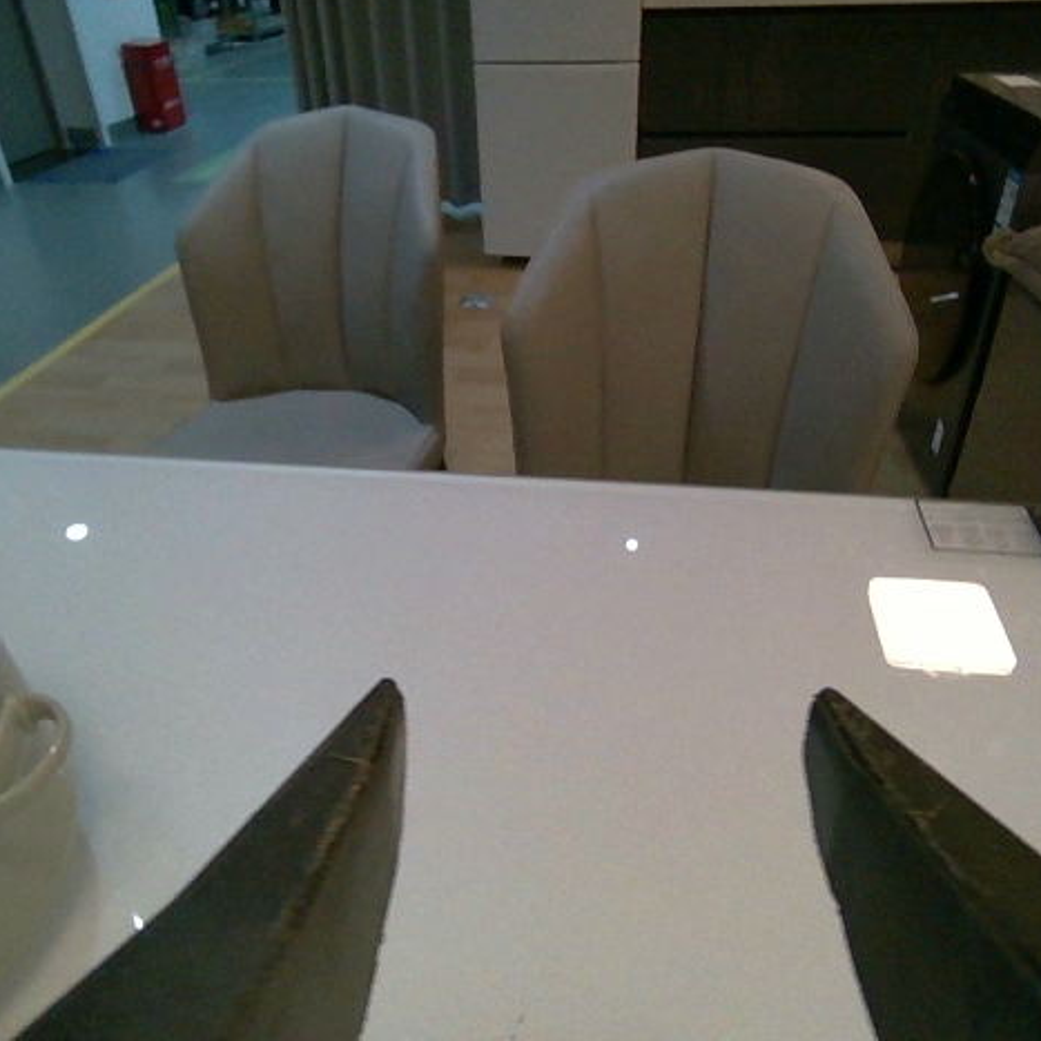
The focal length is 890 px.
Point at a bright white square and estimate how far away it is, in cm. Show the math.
Location: (939, 627)
Edges: (874, 622), (1003, 630)
Span in the image = sqrt((1003 - 874)^2 + (630 - 622)^2) = 129 px
True span: about 9.2 cm
Distance from the camera = focal length * true span / span in the image = 890 * 9.2 / 129 = 63.5 cm
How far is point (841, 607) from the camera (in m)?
0.669
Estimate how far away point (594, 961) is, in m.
0.426
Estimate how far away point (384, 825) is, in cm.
8.8
